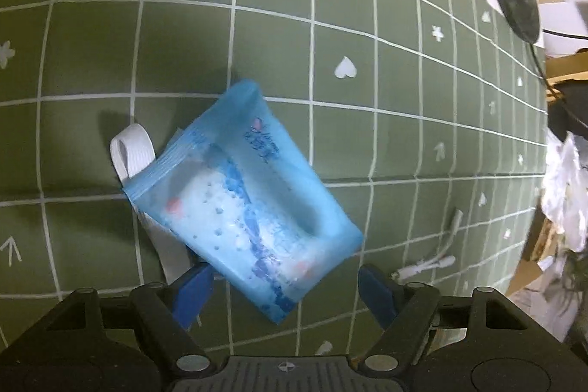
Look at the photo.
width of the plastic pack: 6.9 cm
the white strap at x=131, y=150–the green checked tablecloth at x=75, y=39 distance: 6.1 cm
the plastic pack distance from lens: 14.3 cm
